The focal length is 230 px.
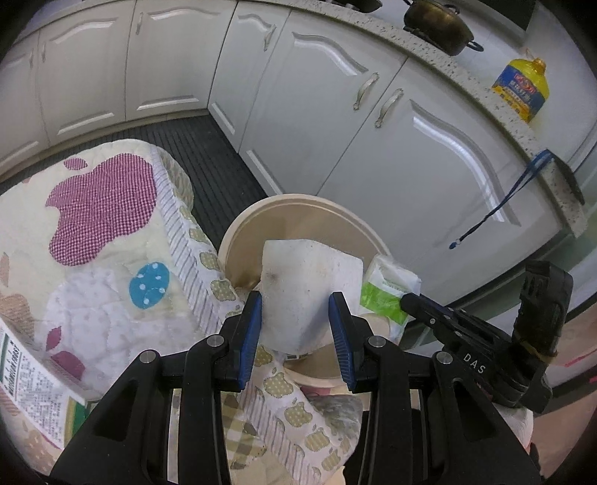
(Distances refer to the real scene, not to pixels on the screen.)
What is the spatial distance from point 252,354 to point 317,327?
1.62 inches

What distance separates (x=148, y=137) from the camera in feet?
2.862

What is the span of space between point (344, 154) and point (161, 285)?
517mm

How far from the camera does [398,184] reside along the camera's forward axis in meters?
0.454

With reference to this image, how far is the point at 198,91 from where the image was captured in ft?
3.102

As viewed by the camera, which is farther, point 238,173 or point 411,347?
point 238,173

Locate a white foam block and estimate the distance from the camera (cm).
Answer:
(304, 283), 10.7 cm

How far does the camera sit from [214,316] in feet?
0.475

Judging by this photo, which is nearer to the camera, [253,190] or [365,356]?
[365,356]

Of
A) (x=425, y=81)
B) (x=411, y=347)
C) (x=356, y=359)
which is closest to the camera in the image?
(x=356, y=359)

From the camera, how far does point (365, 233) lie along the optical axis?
364 mm

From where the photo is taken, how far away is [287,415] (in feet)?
0.408

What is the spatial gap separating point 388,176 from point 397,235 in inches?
5.34

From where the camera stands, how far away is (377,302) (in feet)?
0.663

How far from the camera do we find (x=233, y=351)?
75 millimetres

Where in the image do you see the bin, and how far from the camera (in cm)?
(238, 238), 28.7 cm

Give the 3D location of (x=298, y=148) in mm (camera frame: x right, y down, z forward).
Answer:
(9, -290, 655)

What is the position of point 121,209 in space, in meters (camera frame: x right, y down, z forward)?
(-0.150, -0.030, 0.155)

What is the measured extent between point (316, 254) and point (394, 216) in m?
0.438
